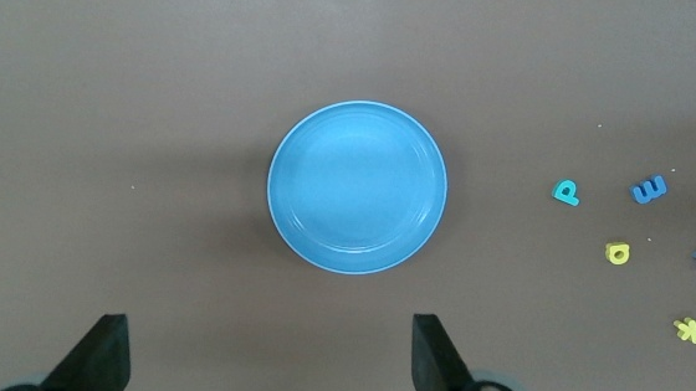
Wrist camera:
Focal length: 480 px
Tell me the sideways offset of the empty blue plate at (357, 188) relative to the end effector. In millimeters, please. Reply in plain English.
With respect to the gripper tips, the lateral displacement of the empty blue plate at (357, 188) is 72 mm to the right.

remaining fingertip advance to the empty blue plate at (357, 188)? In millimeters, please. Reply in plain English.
The empty blue plate at (357, 188) lies ahead of the gripper tips, along the gripper axis, by 380 mm.

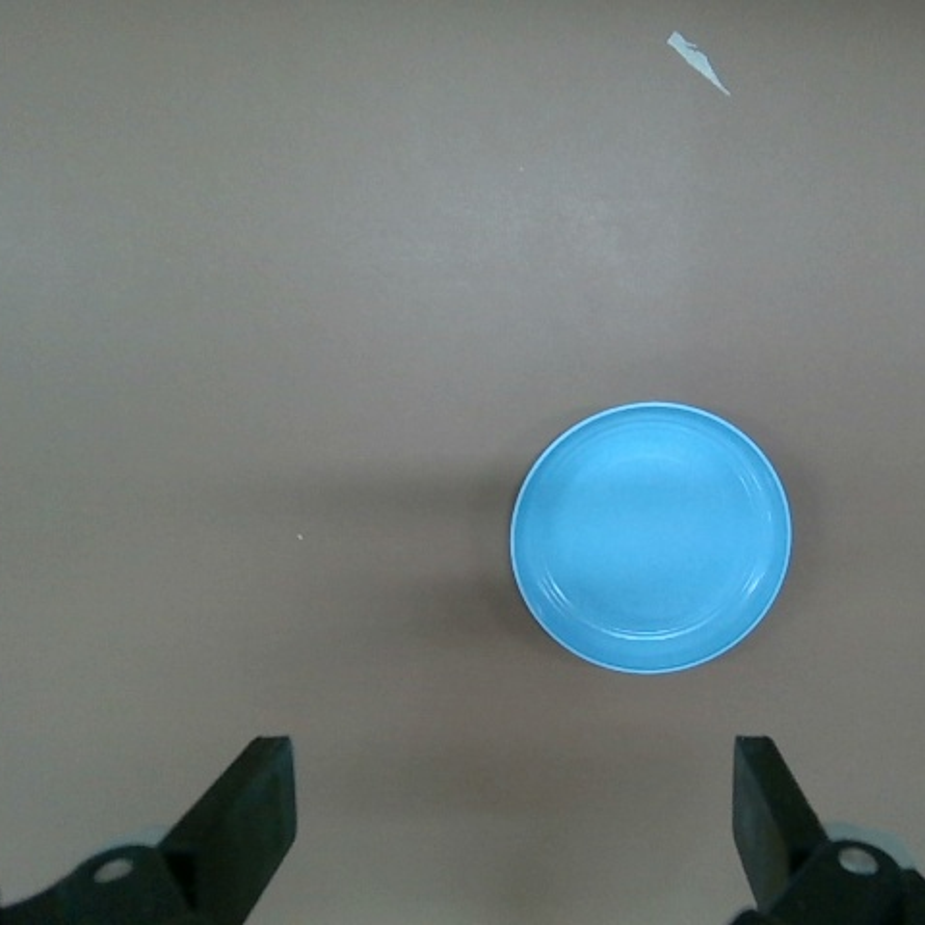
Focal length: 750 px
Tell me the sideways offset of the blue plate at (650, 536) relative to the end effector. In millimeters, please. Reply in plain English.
With respect to the gripper tips, the lateral displacement of the blue plate at (650, 536) is 73 mm to the right.

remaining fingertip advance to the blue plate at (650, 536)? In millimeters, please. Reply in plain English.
The blue plate at (650, 536) lies ahead of the gripper tips, along the gripper axis, by 375 mm.

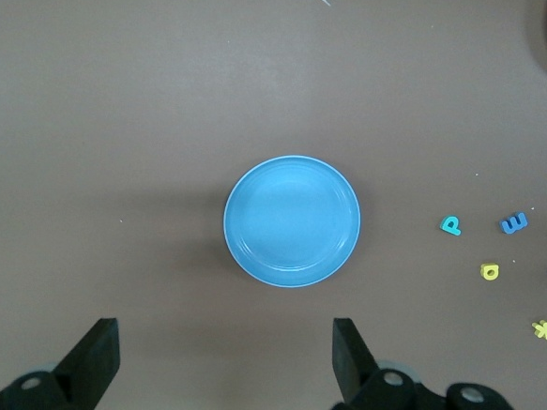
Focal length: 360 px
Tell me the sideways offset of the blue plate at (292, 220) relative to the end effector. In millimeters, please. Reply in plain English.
With respect to the gripper tips, the lateral displacement of the blue plate at (292, 220) is 73 mm to the right.

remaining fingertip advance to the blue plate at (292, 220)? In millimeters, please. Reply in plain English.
The blue plate at (292, 220) lies ahead of the gripper tips, along the gripper axis, by 375 mm.

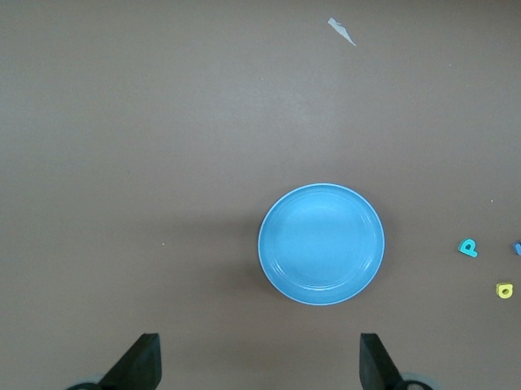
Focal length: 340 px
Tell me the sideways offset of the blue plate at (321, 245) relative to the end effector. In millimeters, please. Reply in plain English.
With respect to the gripper tips, the lateral displacement of the blue plate at (321, 245) is 72 mm to the right.

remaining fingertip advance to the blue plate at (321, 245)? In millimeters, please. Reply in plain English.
The blue plate at (321, 245) lies ahead of the gripper tips, along the gripper axis, by 379 mm.

